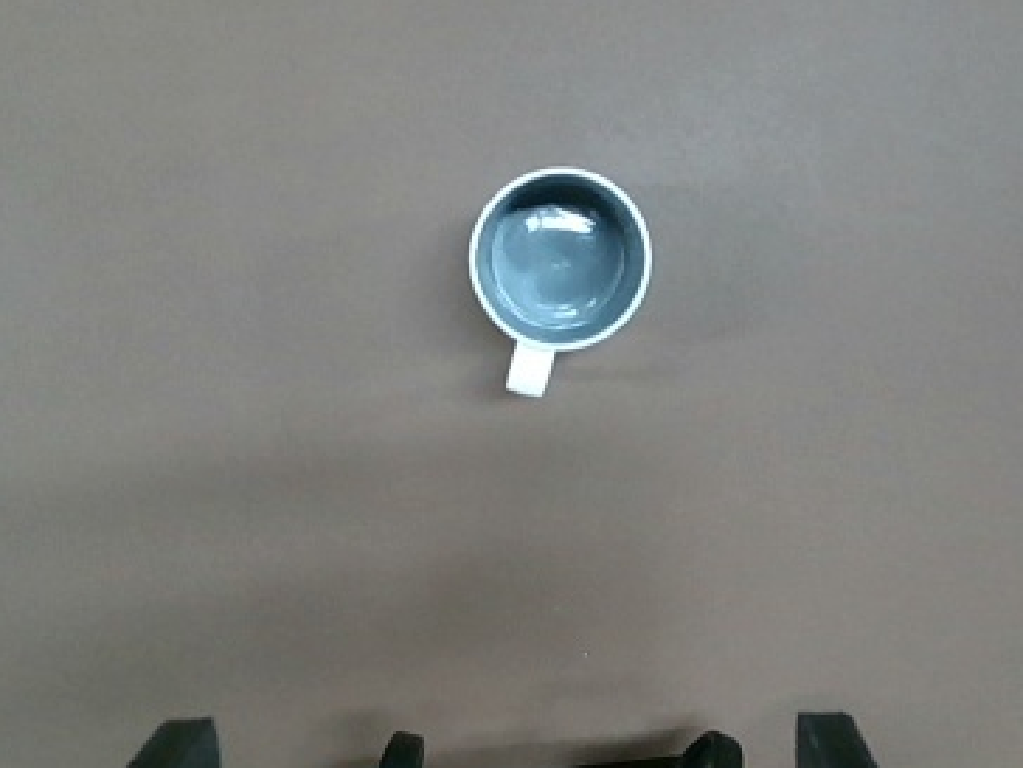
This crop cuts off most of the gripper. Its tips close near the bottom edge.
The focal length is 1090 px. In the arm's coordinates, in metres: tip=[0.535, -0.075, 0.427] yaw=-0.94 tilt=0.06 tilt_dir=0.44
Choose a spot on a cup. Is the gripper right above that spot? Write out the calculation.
Cup: pixel (557, 257)
Spot straight below the gripper: (544, 414)
Offset right in the image ≈ 0.008 m
Offset up in the image ≈ 0.084 m
Image right, in the arm's axes = (cos(yaw), sin(yaw)) = (cos(-0.94), sin(-0.94)) = (0.590, -0.808)
Image up, in the arm's axes = (-sin(yaw), cos(yaw)) = (0.808, 0.590)
Move = offset right * image right + offset up * image up = 0.008 * (0.590, -0.808) + 0.084 * (0.808, 0.590) = (0.073, 0.043) m
New position = tip + move = (0.535, -0.075) + (0.073, 0.043) = (0.608, -0.032) m
Length of the move = sqrt(0.073^2 + 0.043^2) = 0.085 m
Lined up (within 0.02 m)? 0.085 >= 0.02, so no
